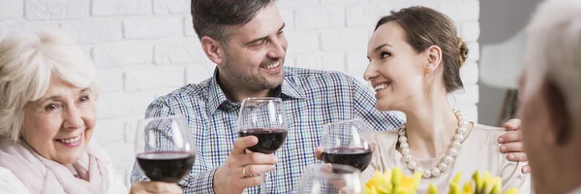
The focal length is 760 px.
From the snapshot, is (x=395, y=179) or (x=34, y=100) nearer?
(x=395, y=179)

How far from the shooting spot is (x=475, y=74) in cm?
327

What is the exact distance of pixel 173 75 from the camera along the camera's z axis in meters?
2.87

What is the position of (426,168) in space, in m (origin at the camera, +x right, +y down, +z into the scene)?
(0.40, 0.21, 2.25)

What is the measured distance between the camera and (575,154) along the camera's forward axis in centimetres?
91

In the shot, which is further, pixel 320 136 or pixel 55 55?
pixel 320 136

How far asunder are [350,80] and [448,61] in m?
0.46

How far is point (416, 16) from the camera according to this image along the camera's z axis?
7.57ft

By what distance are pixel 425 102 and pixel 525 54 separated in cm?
132

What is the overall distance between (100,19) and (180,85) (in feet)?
1.28

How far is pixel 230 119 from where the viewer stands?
8.48 ft

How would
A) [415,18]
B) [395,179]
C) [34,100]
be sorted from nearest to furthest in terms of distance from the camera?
1. [395,179]
2. [34,100]
3. [415,18]

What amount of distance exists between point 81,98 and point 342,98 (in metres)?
0.96

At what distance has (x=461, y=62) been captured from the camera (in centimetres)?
239

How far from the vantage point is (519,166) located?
2.19 metres

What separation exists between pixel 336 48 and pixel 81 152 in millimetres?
1288

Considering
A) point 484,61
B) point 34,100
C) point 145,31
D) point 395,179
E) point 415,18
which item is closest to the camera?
point 395,179

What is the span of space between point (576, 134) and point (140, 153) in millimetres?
935

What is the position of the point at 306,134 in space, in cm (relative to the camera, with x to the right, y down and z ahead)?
(5, 13, 262)

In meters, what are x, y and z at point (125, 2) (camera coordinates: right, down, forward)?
(-0.59, -0.34, 2.75)

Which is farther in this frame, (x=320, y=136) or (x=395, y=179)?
(x=320, y=136)

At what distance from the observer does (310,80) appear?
107 inches

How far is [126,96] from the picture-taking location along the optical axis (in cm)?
280
